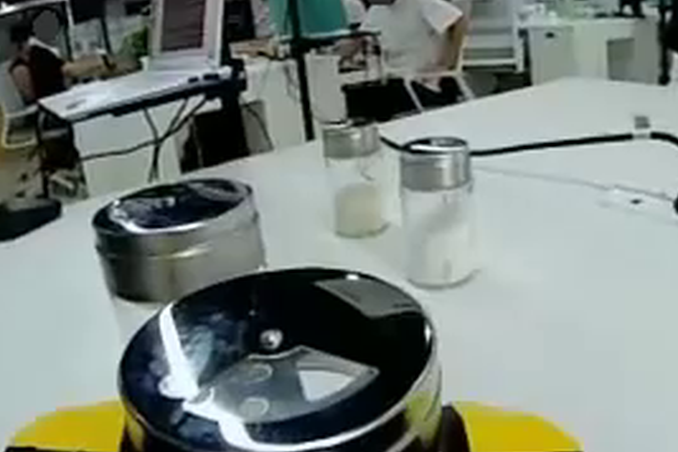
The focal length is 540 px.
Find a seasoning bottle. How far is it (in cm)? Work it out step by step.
Pixel: (354, 153)
Opposite edges: (349, 121), (366, 235)
Size in the image = sqrt((366 - 349)^2 + (235 - 121)^2) = 115 px
Actual size ≈ 8.9 cm
Distance from the camera = focal length * actual size / size in the image = 540 * 8.9 / 115 = 41.8 cm
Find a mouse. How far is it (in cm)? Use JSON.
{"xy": [21, 217], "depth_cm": 55.0}
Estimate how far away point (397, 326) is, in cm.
8.6
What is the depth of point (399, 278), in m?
0.342
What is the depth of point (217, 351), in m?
0.085
